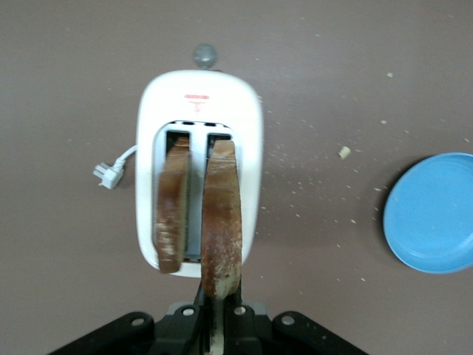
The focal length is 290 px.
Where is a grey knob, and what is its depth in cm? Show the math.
Pixel: (204, 53)
Endpoints: (205, 44), (205, 68)
Span in the image = 68 − 44 = 24 px
True span ≈ 2.4 cm
Distance = focal length × true span ÷ span in the image = 290 × 2.4 ÷ 24 = 29.0 cm
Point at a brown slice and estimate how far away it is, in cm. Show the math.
Pixel: (220, 239)
Endpoints: (202, 220), (241, 220)
Span in the image = 241 − 202 = 39 px
True span ≈ 1.8 cm
Distance = focal length × true span ÷ span in the image = 290 × 1.8 ÷ 39 = 13.4 cm
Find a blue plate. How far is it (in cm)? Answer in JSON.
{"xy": [429, 205], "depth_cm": 46.2}
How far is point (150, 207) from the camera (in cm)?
29.6
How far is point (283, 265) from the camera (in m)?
0.487
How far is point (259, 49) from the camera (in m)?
0.417
